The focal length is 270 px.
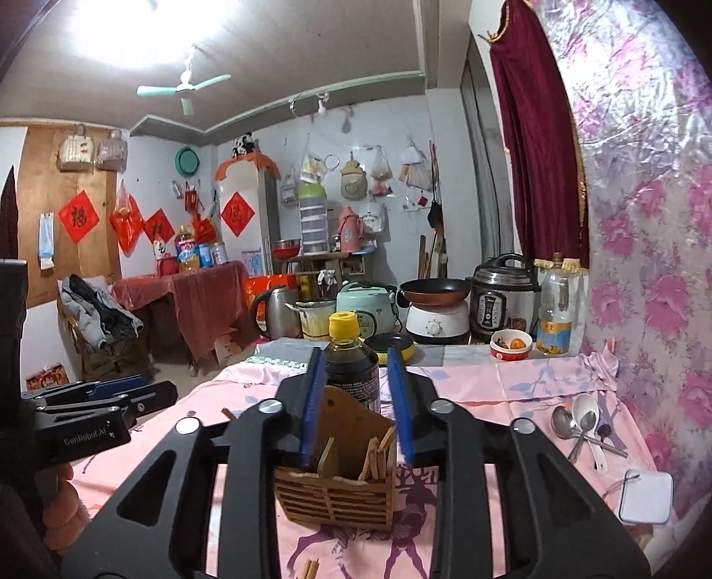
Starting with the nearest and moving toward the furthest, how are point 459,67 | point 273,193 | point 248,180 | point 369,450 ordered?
1. point 369,450
2. point 459,67
3. point 248,180
4. point 273,193

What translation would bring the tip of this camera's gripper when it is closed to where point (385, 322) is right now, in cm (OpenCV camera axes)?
(9.9, 9.5, 80.7)

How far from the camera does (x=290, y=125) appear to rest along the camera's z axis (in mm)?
2513

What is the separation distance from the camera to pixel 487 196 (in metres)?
2.013

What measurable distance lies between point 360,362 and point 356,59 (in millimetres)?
2175

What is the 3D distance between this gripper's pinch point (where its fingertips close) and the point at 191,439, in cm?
8.5

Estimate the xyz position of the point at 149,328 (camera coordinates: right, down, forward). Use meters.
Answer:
(-1.845, 0.396, 1.912)

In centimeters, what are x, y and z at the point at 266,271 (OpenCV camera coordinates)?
(-84.2, -12.0, 248.4)

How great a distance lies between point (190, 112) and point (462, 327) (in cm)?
193.1

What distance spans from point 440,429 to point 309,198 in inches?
90.41

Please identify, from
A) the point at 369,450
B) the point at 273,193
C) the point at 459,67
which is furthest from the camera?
the point at 273,193

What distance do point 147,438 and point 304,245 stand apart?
6.654 feet

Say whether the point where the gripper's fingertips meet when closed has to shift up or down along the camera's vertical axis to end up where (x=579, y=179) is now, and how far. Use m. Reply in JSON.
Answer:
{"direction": "up", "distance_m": 0.285}

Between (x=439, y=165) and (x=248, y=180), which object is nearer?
(x=439, y=165)

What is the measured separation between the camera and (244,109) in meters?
2.114

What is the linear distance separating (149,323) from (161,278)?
0.821m

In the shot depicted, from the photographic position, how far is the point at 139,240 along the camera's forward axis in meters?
1.992

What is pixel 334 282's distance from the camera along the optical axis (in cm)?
219.8

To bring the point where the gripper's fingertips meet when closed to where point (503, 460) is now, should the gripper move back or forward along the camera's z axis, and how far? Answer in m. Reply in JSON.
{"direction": "back", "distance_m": 0.064}

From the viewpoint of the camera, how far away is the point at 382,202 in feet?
8.008

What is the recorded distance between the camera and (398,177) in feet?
7.715

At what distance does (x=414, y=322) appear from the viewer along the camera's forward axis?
0.907 meters

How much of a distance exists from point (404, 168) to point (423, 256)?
823 millimetres

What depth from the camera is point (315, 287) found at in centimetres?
225.4

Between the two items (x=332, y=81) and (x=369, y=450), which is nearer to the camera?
(x=369, y=450)

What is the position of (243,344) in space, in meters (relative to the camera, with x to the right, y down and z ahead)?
(-0.984, 0.523, 2.213)

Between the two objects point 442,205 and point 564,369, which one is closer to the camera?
point 564,369
